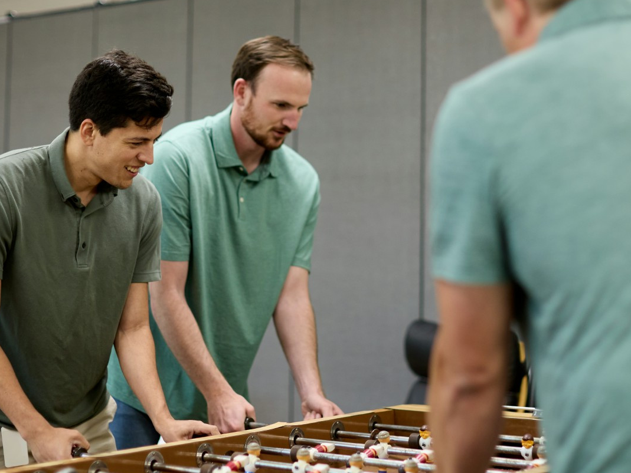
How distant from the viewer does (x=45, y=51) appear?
18.4 ft

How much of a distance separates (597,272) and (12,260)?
1591mm

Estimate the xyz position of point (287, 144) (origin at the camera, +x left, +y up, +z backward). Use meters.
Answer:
(0.15, 0.50, -4.74)

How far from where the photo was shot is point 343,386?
453cm

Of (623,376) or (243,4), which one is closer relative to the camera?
(623,376)

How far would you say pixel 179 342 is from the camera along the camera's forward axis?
2434 millimetres

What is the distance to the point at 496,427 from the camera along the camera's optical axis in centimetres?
96

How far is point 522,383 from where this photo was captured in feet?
12.6

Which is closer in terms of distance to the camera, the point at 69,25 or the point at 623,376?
the point at 623,376

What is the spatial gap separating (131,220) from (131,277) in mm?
154

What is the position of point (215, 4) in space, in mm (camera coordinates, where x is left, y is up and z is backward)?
(565, 1310, -5002)

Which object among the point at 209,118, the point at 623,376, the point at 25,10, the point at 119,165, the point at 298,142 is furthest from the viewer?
the point at 25,10

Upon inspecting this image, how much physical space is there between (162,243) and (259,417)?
239 centimetres

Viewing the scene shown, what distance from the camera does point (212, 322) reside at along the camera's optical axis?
2711 millimetres

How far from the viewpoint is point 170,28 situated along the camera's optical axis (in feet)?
16.9

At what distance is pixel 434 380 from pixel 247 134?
72.5 inches

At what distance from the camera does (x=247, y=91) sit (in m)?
2.71

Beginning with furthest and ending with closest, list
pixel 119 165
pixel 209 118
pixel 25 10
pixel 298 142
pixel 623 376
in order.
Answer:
1. pixel 25 10
2. pixel 298 142
3. pixel 209 118
4. pixel 119 165
5. pixel 623 376

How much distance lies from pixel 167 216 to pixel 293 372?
64 centimetres

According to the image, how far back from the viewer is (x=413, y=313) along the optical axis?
437 centimetres

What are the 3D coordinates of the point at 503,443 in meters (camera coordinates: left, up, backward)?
(-0.44, -0.49, -2.06)

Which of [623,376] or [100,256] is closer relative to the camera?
[623,376]

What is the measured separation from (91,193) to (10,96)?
389cm
